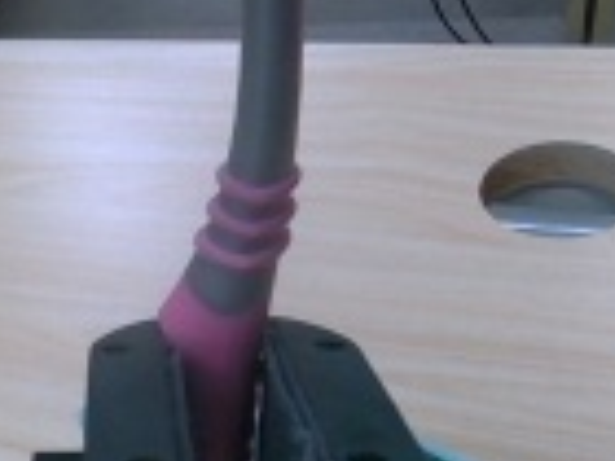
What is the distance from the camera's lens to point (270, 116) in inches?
3.71

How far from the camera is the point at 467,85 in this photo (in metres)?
0.40

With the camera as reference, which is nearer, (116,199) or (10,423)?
(10,423)

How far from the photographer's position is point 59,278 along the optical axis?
13.47 inches

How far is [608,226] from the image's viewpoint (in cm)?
33.6

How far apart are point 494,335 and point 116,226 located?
146mm

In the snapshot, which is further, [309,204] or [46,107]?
[46,107]

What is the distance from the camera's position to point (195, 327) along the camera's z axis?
9.9 cm

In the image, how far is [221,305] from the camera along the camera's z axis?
0.10m

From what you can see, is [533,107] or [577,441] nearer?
[577,441]

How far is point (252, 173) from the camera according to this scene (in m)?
0.10

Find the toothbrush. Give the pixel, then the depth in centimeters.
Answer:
(243, 239), 9.5 centimeters

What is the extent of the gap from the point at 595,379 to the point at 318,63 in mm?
196

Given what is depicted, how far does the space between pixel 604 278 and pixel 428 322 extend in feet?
0.18

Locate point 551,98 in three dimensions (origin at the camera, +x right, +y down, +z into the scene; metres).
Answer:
(0.086, -0.047, 0.381)

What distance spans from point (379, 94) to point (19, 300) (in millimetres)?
165

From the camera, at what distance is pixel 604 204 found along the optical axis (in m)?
0.35

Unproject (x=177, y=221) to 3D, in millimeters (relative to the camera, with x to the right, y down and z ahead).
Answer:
(-49, -3, 357)
